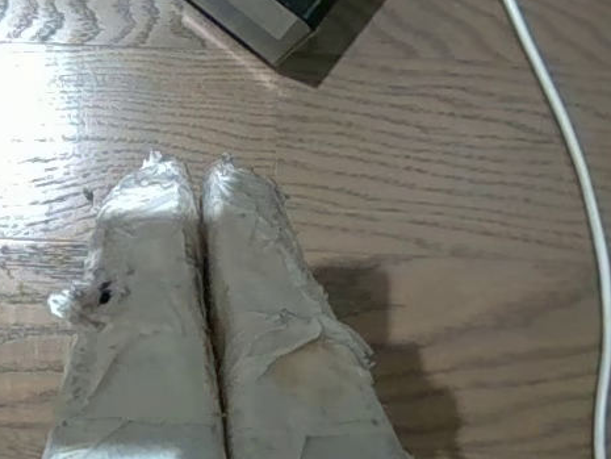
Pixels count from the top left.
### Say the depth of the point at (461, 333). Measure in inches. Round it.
Looks like 24in.

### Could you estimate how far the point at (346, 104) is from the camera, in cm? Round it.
That's 59cm.

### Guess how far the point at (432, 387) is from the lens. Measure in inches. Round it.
That's 24in.

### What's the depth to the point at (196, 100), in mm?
568mm or so.

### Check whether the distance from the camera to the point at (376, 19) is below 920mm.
yes

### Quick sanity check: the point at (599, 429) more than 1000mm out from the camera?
no

